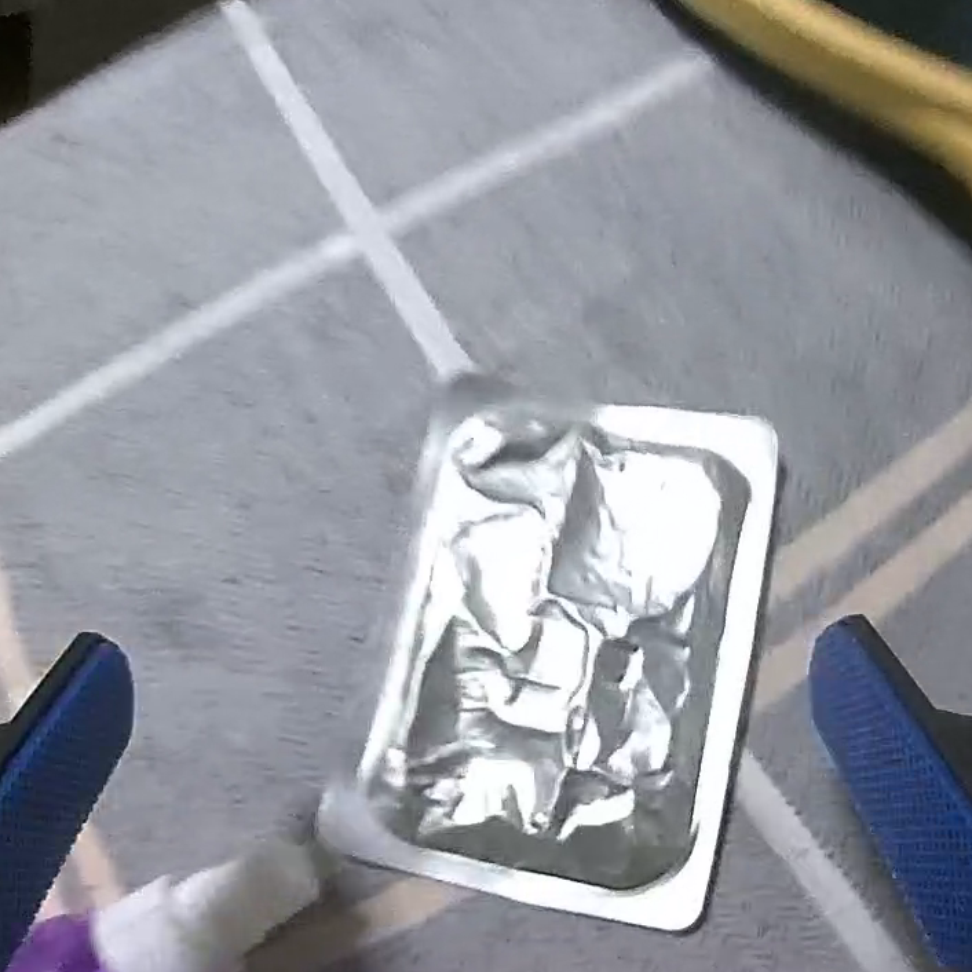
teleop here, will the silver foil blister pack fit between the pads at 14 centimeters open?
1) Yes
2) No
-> 1
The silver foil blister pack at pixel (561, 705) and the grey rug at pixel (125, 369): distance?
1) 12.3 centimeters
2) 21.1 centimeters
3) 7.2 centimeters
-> 1
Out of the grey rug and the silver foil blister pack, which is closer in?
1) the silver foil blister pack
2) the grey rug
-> 1
